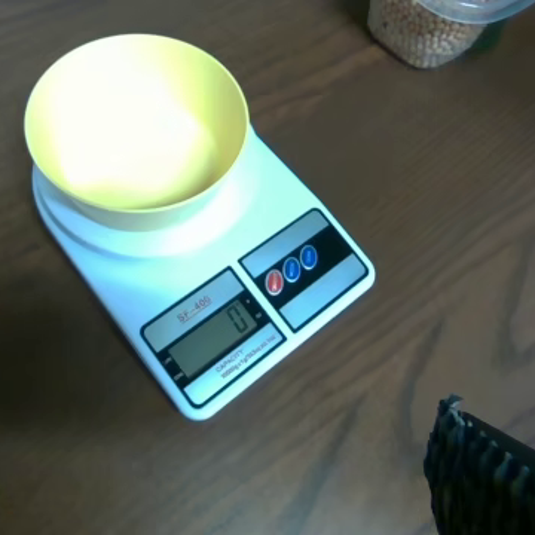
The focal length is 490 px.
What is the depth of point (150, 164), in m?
0.300
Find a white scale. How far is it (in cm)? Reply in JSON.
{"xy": [222, 287], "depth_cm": 28.8}
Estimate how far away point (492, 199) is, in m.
0.357
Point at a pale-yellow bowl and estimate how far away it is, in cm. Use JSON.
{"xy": [135, 112], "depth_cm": 30.5}
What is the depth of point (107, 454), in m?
0.263
